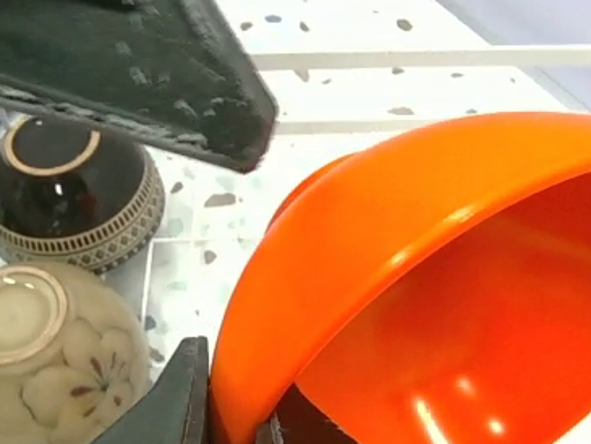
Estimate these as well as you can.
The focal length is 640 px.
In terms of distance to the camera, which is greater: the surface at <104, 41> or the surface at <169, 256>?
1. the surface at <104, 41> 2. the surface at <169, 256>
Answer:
2.
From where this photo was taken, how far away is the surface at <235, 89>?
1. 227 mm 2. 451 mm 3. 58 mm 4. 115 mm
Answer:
4.
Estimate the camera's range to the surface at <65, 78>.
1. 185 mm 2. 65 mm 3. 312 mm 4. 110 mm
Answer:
4.
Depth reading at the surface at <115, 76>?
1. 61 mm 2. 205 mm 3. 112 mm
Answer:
3.
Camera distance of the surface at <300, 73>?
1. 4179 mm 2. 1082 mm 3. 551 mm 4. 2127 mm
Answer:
3.
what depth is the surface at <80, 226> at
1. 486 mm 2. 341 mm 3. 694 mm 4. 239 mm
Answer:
2.
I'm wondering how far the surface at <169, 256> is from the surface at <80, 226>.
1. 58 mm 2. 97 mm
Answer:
2.
